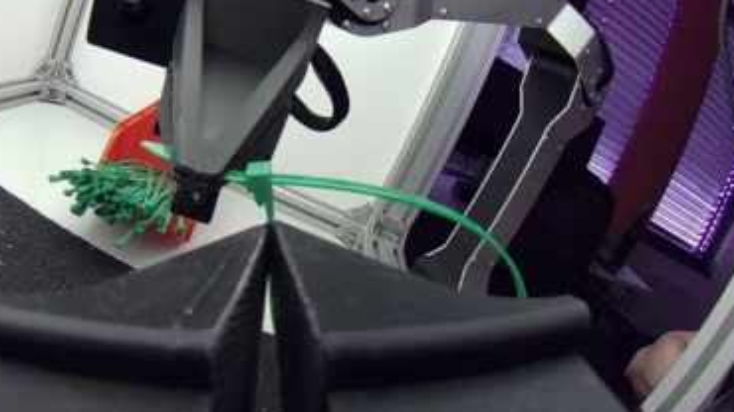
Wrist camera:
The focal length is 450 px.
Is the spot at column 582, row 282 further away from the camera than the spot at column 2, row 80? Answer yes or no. yes
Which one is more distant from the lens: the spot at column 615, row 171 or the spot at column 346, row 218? spot at column 615, row 171
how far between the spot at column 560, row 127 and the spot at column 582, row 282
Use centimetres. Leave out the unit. 117.3
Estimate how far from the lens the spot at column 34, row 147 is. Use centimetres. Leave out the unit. 54.8
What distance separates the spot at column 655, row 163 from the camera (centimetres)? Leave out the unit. 178.4
